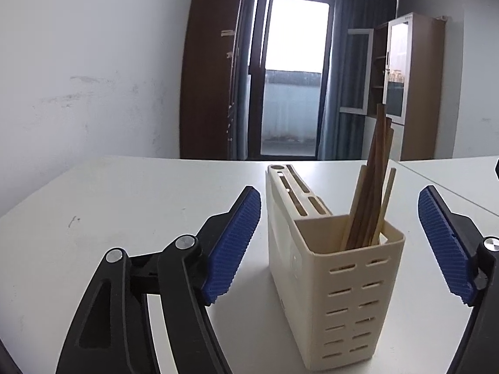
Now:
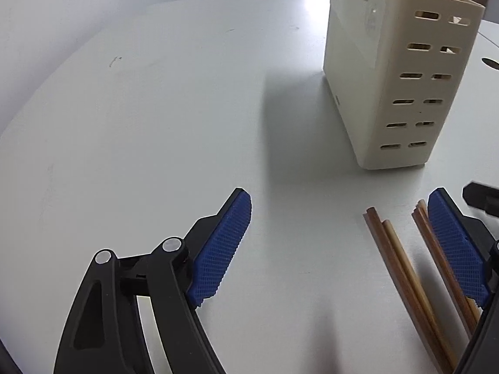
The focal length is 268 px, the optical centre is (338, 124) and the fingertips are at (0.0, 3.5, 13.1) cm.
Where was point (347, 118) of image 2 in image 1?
[292, 327]
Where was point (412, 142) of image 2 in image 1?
[353, 348]
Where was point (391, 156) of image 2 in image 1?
[334, 362]
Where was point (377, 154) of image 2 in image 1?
[320, 362]
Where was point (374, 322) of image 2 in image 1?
out of view
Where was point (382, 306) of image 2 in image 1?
out of view
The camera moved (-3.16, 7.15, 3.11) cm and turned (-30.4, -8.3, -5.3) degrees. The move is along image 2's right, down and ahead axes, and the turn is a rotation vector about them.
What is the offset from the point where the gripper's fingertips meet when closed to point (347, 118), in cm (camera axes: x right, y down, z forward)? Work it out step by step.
Same point in image 1: (292, 327)
Lens distortion: too large to triangulate
Depth by eye ≈ 26.6 cm
Right of the camera = (x - centre x) × depth / focal length = (347 - 338) × 26.6 / 268 = 0.9 cm
Down from the camera = (y - centre y) × depth / focal length = (118 - 124) × 26.6 / 268 = -0.6 cm
From the fingertips = (right, down, depth) - fingertips = (0.9, -0.6, 26.6) - (0.0, 3.5, 13.1) = (0.9, -4.1, 13.5) cm
Between the fingers? no
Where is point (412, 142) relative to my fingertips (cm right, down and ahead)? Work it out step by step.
Same point in image 1: (353, 348)
Lens distortion: too large to triangulate
Depth by eye ≈ 22.1 cm
Right of the camera ≈ 6.3 cm
Down from the camera ≈ 1.5 cm
From the fingertips = (right, down, depth) - fingertips = (6.3, 1.5, 22.1) - (0.0, 3.5, 13.1) = (6.3, -2.0, 9.0) cm
Between the fingers? no
